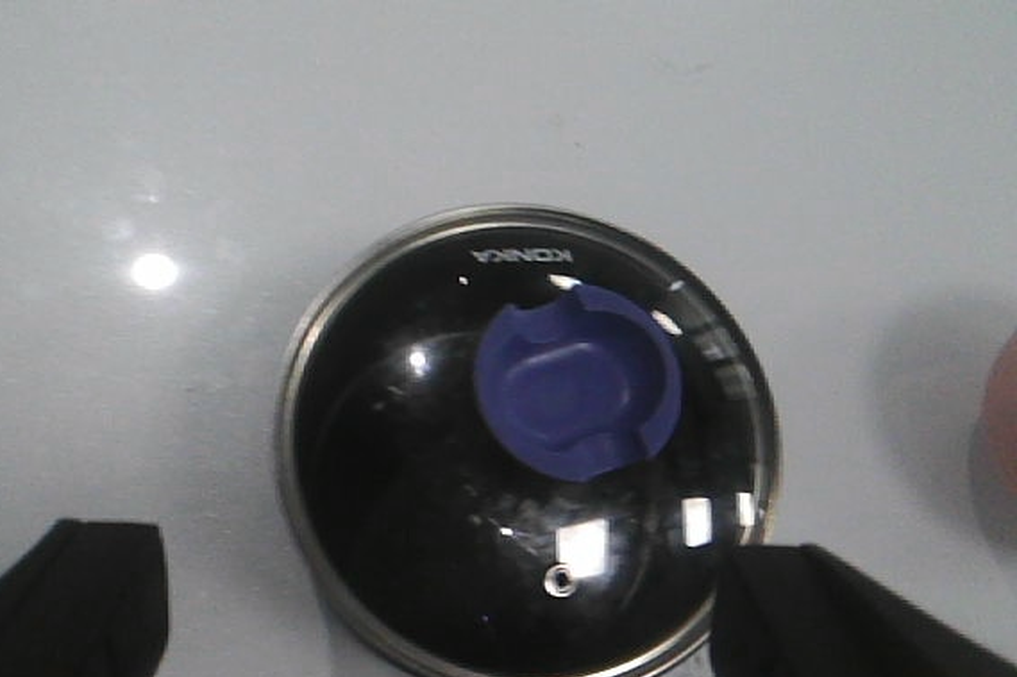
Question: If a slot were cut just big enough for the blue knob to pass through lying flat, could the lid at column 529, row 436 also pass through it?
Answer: no

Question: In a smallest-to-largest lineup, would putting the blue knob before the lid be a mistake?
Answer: no

